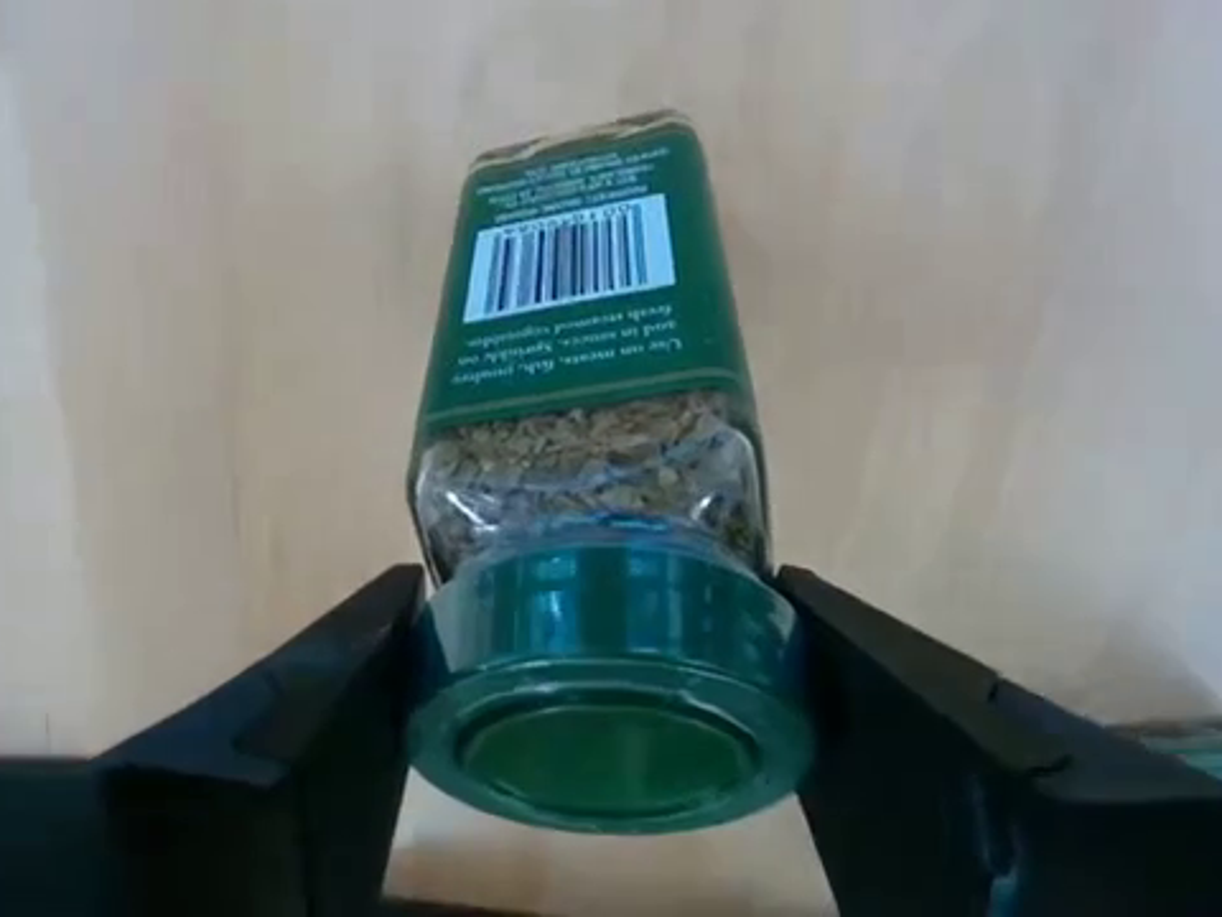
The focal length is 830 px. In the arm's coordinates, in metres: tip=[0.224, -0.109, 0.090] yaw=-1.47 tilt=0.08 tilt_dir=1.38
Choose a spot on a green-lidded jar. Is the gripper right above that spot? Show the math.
Green-lidded jar: pixel (609, 717)
Where the gripper would land: (576, 609)
Offset right in the picture ≈ 0.003 m
Offset up in the picture ≈ 0.007 m (measured in the arm's xy plane; from this camera angle, the point appears below the landing spot)
Picture right, in the arm's axes = (cos(yaw), sin(yaw)) = (cos(-1.47), sin(-1.47)) = (0.101, -0.995)
Picture up, in the arm's axes = (-sin(yaw), cos(yaw)) = (0.995, 0.101)
Move = offset right × picture right + offset up × picture up = 0.003 × (0.101, -0.995) + 0.007 × (0.995, 0.101) = (0.007, -0.002) m
Goal = tip + move = (0.224, -0.109) + (0.007, -0.002) = (0.231, -0.111) m
Length of the move = √(0.007² + (-0.002)²) = 0.007 m
Lined up (within 0.02 m)? 0.007 < 0.02, so yes
